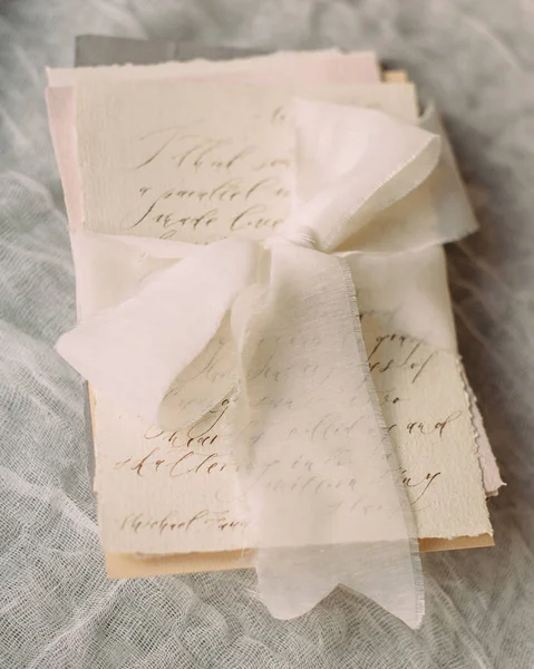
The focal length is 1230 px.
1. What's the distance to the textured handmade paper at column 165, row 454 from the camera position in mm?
418 mm
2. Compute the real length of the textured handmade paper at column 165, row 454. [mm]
198 mm
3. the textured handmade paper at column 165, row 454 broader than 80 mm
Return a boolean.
true
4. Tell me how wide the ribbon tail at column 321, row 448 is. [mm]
50 mm
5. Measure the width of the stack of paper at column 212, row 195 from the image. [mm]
153 mm
